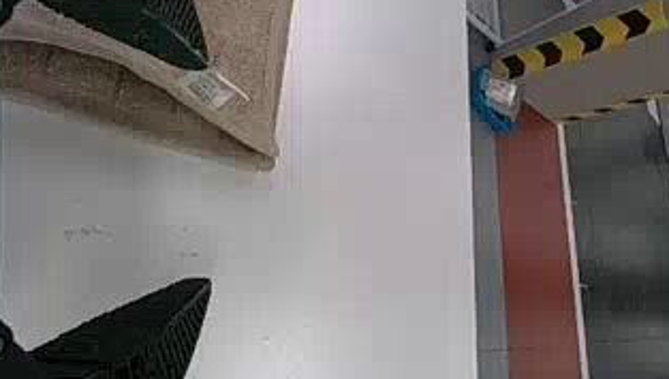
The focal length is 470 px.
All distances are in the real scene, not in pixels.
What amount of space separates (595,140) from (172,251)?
3.840 m

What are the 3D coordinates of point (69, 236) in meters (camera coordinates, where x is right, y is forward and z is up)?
(-0.114, 0.215, -0.020)

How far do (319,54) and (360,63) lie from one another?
4.4 cm

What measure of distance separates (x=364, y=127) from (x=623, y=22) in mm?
2023

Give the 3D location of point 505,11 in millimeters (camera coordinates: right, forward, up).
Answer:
(889, 2289, 923)

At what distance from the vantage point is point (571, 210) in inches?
109.42

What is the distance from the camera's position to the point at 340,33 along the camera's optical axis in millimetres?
363

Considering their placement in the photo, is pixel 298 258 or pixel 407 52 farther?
pixel 407 52

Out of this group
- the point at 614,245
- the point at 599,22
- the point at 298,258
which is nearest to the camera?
the point at 298,258

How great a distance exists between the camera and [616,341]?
2.952 m

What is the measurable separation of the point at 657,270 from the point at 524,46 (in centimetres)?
319.3

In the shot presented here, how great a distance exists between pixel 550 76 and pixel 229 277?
7.819 feet

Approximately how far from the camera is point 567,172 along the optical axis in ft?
9.374

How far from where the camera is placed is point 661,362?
11.929 ft

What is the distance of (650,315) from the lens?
3.636 metres

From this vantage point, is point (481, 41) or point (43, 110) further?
point (481, 41)

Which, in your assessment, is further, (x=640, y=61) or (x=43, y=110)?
(x=640, y=61)

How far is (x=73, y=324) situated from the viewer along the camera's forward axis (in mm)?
213

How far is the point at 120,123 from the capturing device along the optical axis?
0.236m

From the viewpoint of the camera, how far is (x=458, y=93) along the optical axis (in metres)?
0.466

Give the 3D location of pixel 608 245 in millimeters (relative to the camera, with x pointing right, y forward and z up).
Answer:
(1995, 3186, -410)

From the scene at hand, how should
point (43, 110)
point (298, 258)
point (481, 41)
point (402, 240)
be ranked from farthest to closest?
point (481, 41) > point (402, 240) > point (298, 258) > point (43, 110)

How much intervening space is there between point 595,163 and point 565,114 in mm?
924
